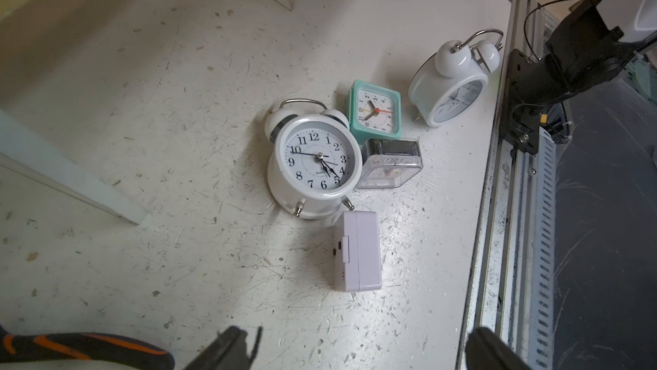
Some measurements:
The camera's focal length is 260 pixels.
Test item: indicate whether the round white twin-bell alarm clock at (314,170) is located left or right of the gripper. left
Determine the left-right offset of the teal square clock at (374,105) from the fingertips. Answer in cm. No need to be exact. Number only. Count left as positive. -2
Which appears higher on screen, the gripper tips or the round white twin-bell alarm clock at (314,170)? the round white twin-bell alarm clock at (314,170)
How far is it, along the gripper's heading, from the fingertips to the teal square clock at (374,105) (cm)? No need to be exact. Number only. 25
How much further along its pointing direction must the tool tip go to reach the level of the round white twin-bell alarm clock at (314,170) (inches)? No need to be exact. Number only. 6
